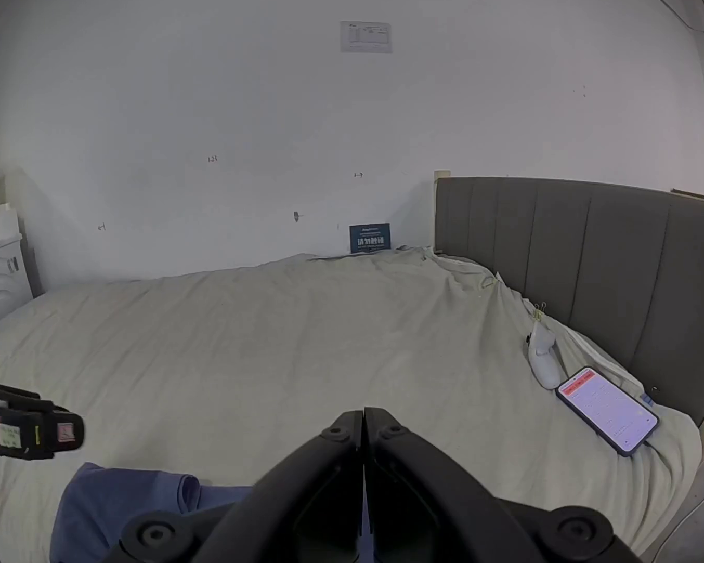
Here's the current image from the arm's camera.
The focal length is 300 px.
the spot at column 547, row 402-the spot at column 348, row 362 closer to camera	The spot at column 547, row 402.
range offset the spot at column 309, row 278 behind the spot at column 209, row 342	35.4 centimeters.
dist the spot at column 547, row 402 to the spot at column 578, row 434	7.2 centimeters.
